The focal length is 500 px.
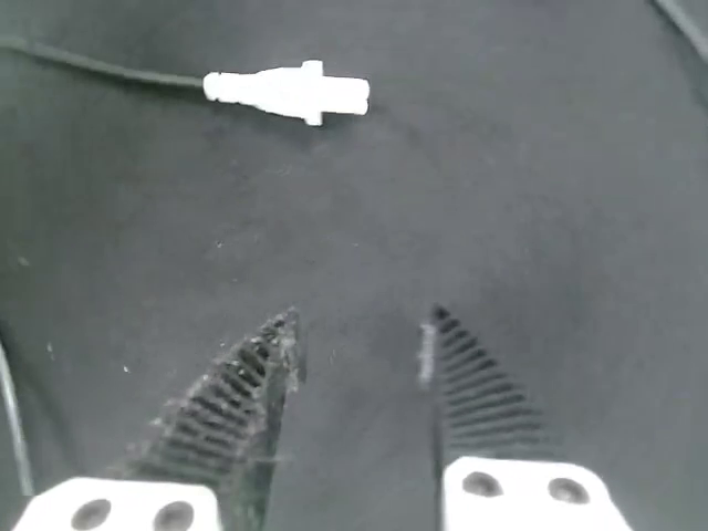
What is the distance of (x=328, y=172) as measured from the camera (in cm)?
18.8

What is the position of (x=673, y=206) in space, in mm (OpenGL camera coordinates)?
(140, 22, -217)

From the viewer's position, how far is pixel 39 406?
0.607 feet

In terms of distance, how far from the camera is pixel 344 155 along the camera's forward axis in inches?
7.42

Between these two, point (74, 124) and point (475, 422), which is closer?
point (475, 422)

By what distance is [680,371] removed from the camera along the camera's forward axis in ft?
0.763

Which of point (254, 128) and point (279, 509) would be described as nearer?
point (254, 128)

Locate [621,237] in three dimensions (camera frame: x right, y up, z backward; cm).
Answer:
(11.7, 0.9, -21.5)

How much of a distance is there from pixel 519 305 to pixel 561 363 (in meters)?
0.034

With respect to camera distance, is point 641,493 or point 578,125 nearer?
point 578,125

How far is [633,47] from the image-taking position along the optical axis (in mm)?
201

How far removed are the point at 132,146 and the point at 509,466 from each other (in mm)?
156

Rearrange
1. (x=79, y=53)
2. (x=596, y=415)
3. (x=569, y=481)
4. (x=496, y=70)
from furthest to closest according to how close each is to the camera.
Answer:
(x=596, y=415) → (x=496, y=70) → (x=79, y=53) → (x=569, y=481)

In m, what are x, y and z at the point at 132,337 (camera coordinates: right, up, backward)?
(-0.079, -0.030, -0.186)

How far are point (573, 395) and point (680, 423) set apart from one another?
0.201 feet

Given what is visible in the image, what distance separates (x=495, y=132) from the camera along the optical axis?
0.197m

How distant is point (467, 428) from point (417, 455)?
0.451 feet

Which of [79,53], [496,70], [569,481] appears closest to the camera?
[569,481]

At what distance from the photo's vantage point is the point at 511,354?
0.215m

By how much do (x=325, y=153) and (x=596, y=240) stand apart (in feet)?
0.396

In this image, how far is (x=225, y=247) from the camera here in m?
0.186

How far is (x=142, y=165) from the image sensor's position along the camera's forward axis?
177 mm

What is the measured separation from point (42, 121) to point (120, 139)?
25 millimetres
